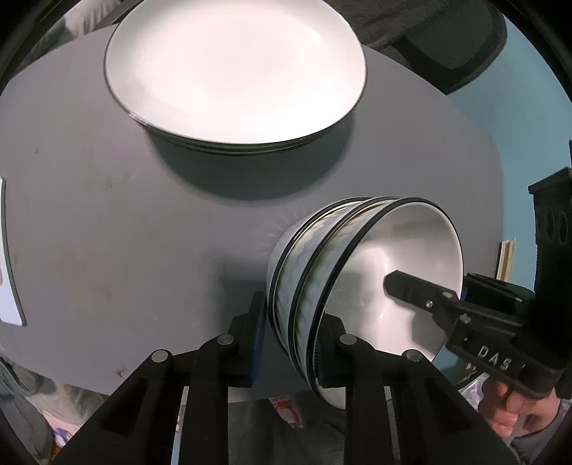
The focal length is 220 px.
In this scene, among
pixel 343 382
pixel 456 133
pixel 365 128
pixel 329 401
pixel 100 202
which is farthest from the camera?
pixel 456 133

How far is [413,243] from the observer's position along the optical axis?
0.437 ft

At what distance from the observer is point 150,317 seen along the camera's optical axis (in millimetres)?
133

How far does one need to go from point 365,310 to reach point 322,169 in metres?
0.11

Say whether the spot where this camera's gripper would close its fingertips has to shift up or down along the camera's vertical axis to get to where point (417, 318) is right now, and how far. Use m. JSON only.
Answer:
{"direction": "down", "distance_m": 0.023}

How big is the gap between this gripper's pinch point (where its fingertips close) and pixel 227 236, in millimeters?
55

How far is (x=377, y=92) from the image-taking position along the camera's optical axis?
168 millimetres

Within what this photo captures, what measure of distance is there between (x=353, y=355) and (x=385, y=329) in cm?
9.3

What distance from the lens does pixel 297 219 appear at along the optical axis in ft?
0.52

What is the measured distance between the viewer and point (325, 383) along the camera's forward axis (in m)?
0.06

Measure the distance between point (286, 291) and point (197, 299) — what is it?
7.7 cm

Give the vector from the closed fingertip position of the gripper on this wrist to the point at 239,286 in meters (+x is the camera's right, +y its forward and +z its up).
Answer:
(-0.032, 0.021, 0.003)

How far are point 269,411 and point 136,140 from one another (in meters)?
0.26

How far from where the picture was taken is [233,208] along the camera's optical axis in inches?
5.62

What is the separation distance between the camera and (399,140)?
0.18m

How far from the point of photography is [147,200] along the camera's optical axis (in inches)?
4.87

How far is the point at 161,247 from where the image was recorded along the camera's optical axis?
0.13 metres

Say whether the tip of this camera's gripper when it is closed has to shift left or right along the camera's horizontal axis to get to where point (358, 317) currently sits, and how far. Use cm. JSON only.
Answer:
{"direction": "right", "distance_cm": 5.3}

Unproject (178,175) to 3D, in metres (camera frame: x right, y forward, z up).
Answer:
(-0.071, 0.128, 0.043)

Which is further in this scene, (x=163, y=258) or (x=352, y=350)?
(x=163, y=258)

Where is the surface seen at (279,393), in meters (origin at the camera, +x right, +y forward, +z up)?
(-0.006, 0.174, -0.147)

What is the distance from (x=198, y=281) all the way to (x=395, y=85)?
273 millimetres

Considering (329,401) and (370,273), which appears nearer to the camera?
(329,401)

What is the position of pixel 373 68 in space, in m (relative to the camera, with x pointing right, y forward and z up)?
(0.093, 0.164, 0.182)

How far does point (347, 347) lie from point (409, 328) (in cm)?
9.7

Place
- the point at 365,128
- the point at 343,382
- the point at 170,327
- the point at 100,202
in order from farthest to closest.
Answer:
the point at 365,128 → the point at 170,327 → the point at 100,202 → the point at 343,382

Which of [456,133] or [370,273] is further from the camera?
[456,133]
